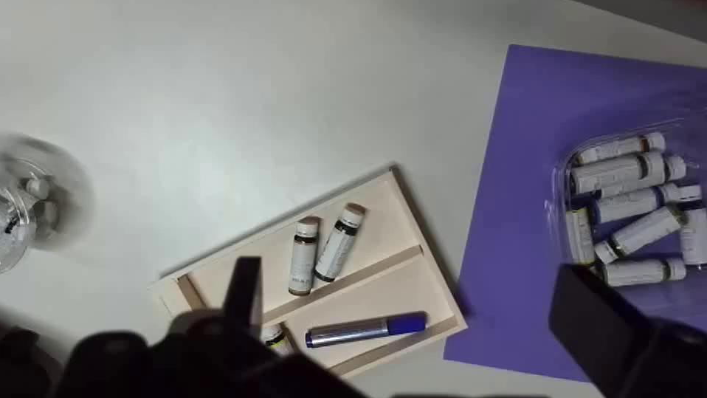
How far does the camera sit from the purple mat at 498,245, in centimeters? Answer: Somewhere near 56.5 cm.
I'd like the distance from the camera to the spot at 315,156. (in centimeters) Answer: It's 54.8 cm away.
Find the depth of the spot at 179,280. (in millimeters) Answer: 559 mm, roughly.
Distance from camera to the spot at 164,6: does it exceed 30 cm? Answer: Yes
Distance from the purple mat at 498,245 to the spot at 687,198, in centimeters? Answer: Estimated: 17.2 cm.
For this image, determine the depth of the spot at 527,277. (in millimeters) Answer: The depth is 571 mm.
